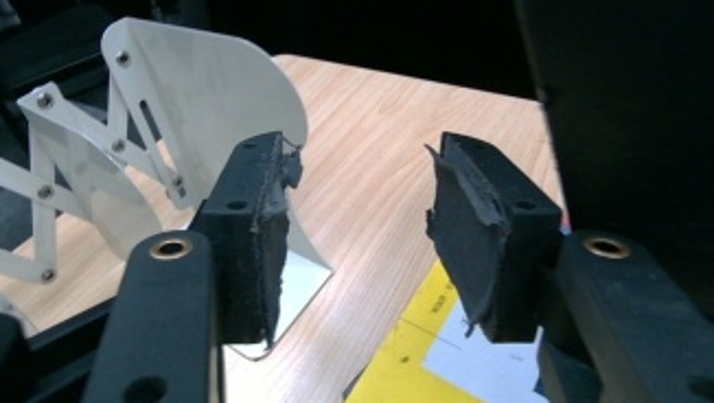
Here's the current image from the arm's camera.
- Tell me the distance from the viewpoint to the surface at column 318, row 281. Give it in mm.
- approx. 339 mm
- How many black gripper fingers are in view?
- There are two black gripper fingers.
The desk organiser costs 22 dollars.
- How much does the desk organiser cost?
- 22 dollars
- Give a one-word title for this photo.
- Gripper
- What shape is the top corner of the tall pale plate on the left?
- Rounded
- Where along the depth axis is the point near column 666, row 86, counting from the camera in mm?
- approx. 81 mm
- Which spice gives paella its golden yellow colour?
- Saffron
